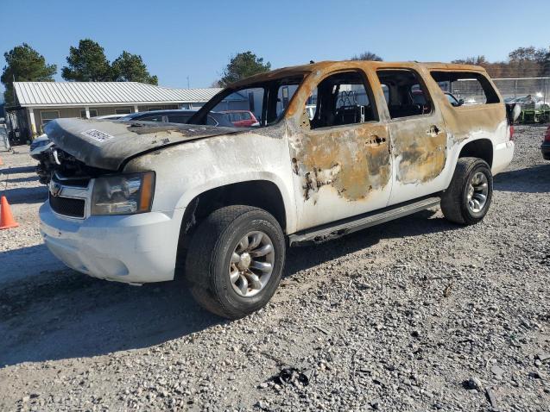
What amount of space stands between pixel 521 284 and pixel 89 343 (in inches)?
137

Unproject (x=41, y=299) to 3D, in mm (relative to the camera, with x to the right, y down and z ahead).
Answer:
(-2095, 839, 3988)

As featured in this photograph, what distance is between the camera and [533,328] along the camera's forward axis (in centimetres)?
304

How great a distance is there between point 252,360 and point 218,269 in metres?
0.66

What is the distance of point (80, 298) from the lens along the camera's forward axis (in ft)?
13.0

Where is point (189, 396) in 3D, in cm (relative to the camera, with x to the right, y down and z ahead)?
(-49, 109, 254)

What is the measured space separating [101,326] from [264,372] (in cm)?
147

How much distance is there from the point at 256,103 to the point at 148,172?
2565 millimetres

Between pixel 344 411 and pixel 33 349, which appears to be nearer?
pixel 344 411

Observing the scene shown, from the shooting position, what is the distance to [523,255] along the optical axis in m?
4.43

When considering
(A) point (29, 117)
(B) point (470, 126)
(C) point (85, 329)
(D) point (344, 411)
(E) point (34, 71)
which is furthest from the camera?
(E) point (34, 71)

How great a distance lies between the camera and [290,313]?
11.5 ft

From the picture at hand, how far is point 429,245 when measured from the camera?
4.95m

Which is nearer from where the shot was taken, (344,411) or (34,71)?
(344,411)

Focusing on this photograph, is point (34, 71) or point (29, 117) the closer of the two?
point (29, 117)

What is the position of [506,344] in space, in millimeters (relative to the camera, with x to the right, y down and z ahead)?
(1491, 893, 2866)

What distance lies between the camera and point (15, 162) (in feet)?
62.9

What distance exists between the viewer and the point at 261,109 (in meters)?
5.33

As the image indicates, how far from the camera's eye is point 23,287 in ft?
13.9

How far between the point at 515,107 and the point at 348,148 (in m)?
3.48

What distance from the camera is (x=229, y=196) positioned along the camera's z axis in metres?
3.68

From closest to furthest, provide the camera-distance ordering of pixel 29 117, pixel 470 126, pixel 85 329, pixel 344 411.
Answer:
pixel 344 411 → pixel 85 329 → pixel 470 126 → pixel 29 117

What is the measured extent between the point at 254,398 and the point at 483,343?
153 centimetres
